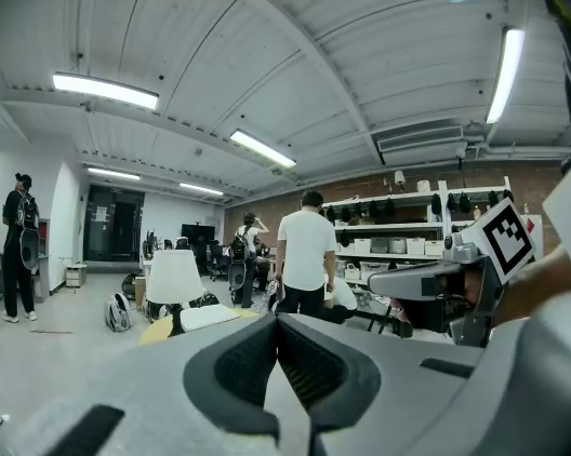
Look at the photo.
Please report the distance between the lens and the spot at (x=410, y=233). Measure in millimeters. Roughly 2472 mm.
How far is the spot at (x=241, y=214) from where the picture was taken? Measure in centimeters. Roughly 587.9 cm.
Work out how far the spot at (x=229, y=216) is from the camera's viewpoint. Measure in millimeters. Roughly 6329 mm.
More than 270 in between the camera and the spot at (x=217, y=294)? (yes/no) No.
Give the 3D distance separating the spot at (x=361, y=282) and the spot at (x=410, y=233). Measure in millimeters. Roughly 1224 mm.
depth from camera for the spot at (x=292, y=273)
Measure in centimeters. Roughly 142.3 cm.
